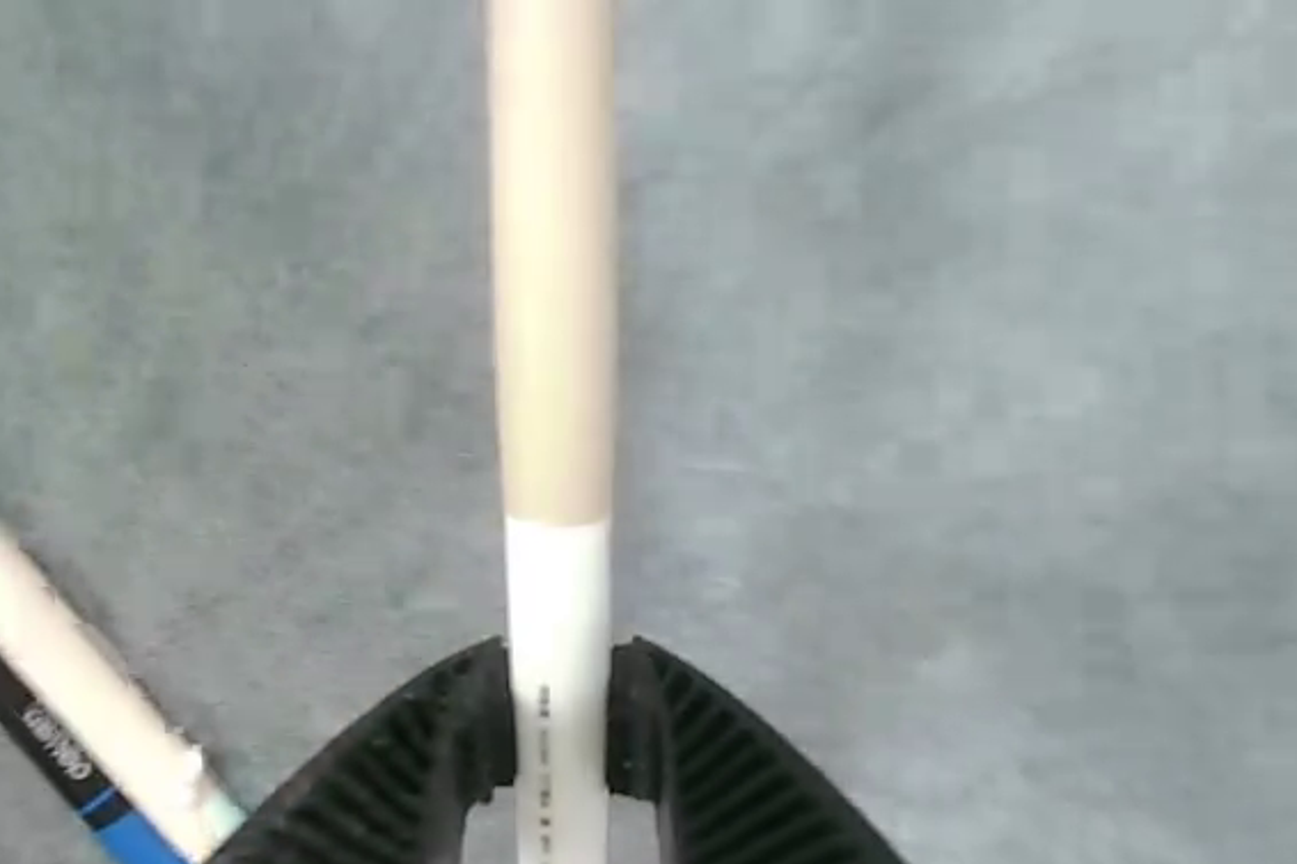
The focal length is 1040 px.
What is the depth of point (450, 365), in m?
0.160
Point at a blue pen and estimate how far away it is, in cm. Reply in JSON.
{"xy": [127, 837], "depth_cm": 18.3}
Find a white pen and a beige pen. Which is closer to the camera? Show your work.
White pen: pixel (24, 622), depth ≈ 16.7 cm
Beige pen: pixel (553, 344), depth ≈ 10.5 cm
Depths: 10.5 < 16.7
Closer to the camera: beige pen
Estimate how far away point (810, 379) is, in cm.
16.1
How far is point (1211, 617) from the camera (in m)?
0.178
